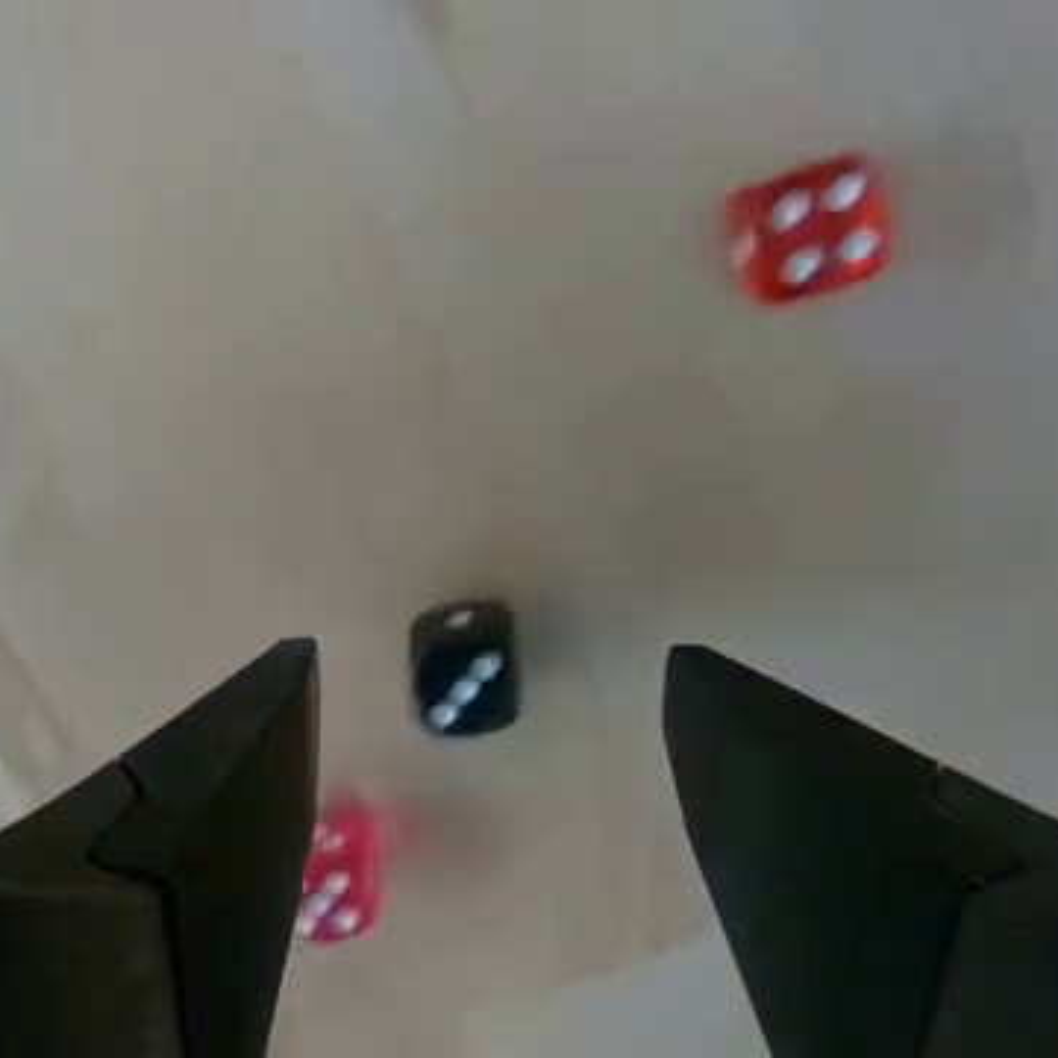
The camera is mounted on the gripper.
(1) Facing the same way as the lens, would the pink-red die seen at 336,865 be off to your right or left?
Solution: left
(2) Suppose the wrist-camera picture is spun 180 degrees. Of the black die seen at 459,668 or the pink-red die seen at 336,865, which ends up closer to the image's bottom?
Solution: the black die
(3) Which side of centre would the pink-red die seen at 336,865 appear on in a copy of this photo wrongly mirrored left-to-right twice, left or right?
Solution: left
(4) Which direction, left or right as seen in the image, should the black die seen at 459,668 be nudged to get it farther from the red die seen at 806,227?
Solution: left
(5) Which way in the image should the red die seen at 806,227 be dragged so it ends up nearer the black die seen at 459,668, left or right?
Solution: left
